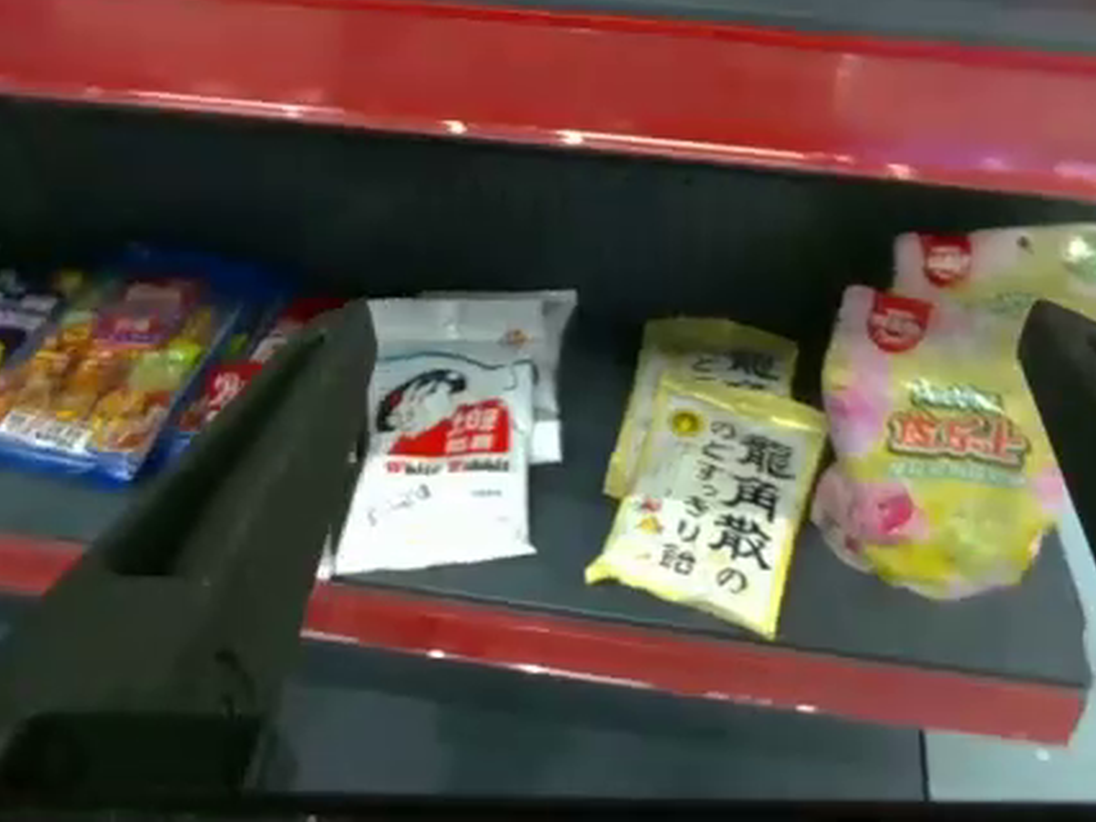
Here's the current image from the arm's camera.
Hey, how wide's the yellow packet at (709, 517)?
The breadth of the yellow packet at (709, 517) is about 4.7 inches.
